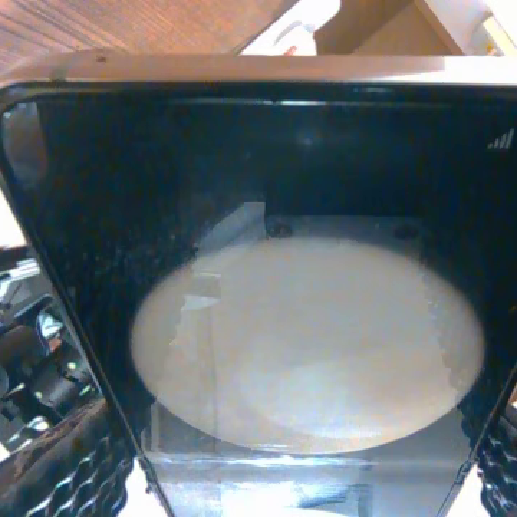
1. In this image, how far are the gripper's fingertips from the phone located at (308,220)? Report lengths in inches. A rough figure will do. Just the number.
2
